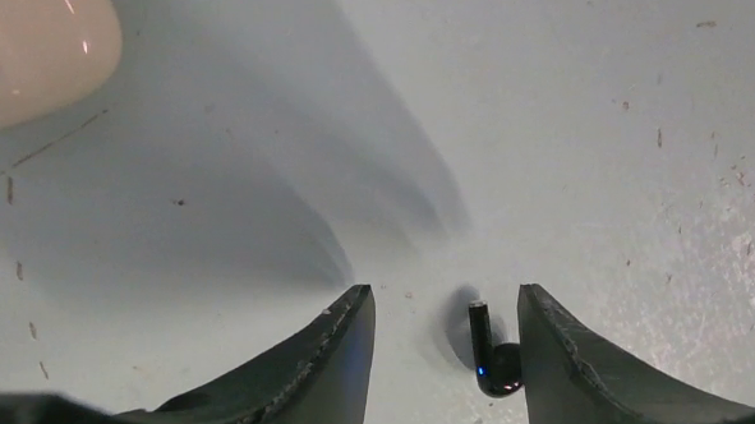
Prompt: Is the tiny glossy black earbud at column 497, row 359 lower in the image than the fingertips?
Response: yes

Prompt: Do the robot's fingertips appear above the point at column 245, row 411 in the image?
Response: yes

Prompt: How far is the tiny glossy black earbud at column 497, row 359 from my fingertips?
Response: 3.9 centimeters

